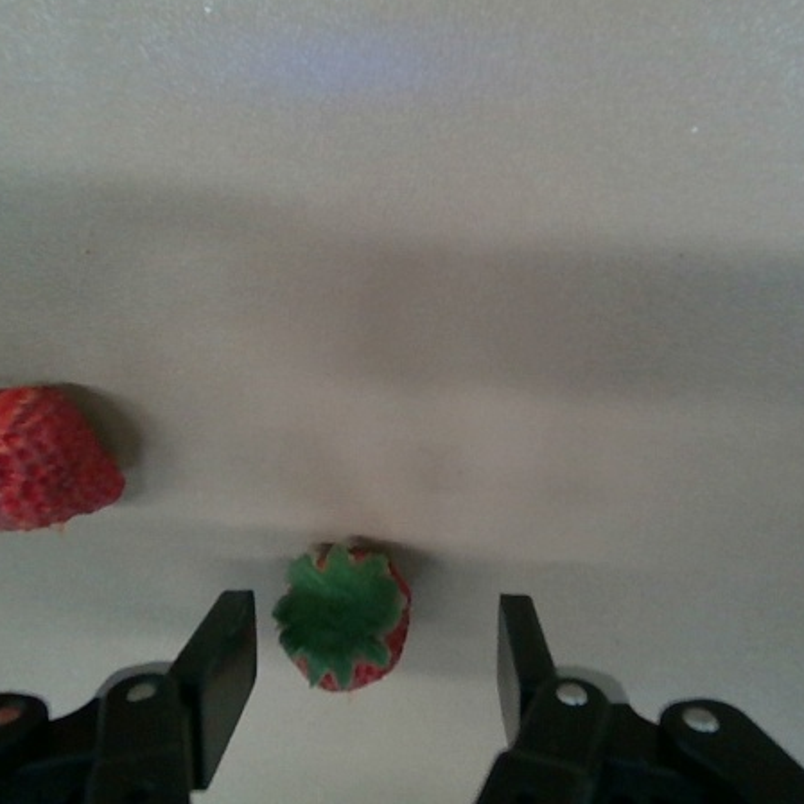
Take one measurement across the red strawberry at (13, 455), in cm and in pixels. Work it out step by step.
Physical size: about 2.8 cm
Edges: (5, 390), (24, 529)
Apparent size = sqrt((24 - 5)^2 + (529 - 390)^2) = 140 px
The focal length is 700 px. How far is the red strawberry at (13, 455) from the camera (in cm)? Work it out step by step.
Depth = focal length * physical size / apparent size = 700 * 2.8 / 140 = 14.0 cm
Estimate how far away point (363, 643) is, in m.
0.152
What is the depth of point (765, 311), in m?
0.149
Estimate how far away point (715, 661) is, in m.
0.180
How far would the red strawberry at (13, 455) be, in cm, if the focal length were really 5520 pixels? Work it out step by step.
Depth = focal length * physical size / apparent size = 5520 * 2.8 / 140 = 110.4 cm
